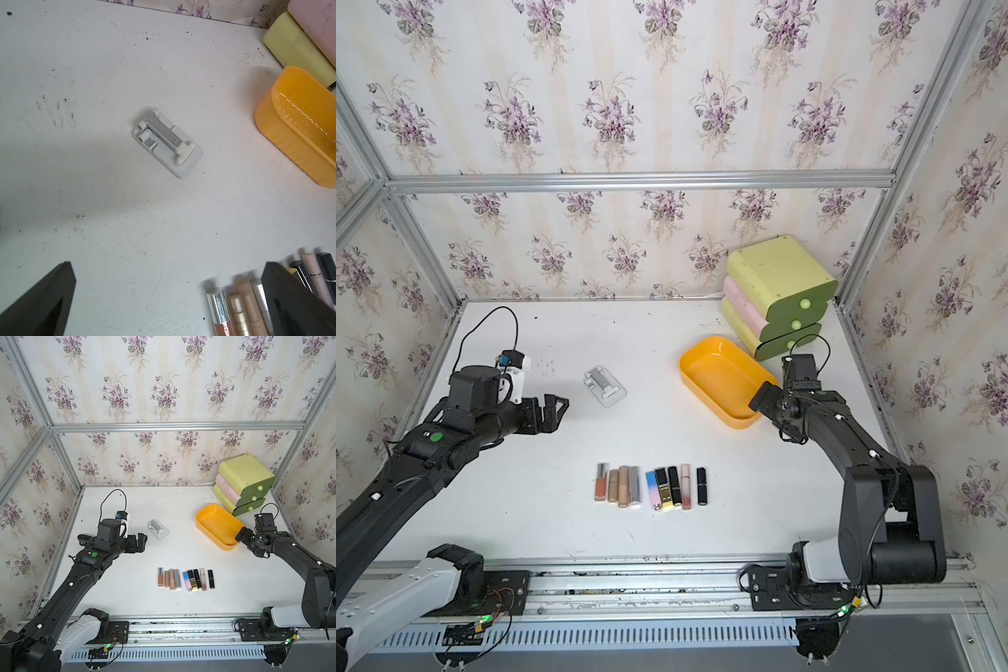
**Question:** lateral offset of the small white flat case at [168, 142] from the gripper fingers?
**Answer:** Left: 0.4 inches.

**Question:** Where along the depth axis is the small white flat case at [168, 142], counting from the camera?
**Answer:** Around 11.5 inches.

